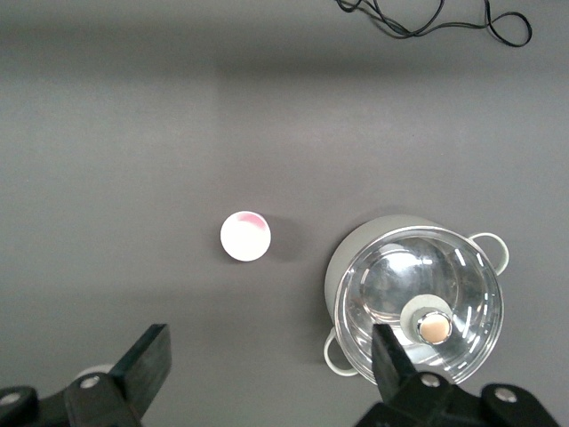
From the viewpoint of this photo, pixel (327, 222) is 61.0 cm away.
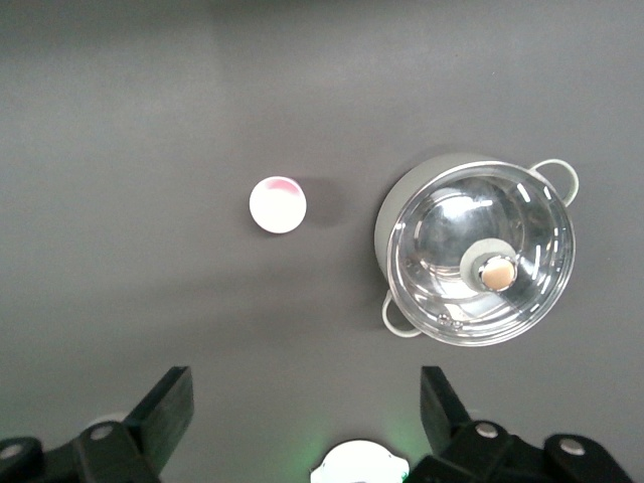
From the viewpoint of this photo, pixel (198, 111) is 57.6 cm away.
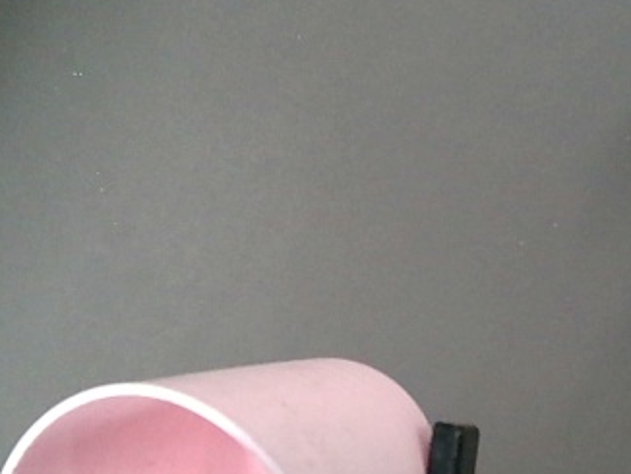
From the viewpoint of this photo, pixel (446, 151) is 51.8 cm away.
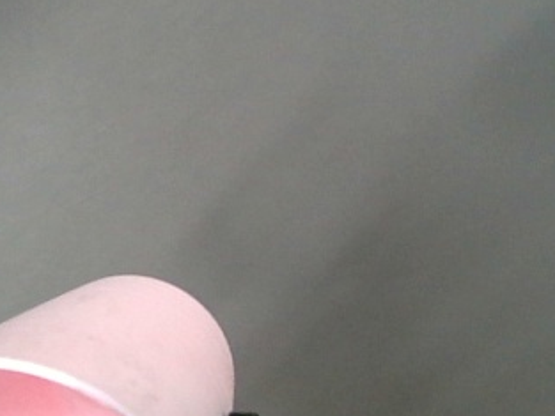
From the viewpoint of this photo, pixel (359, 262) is 55.5 cm away.
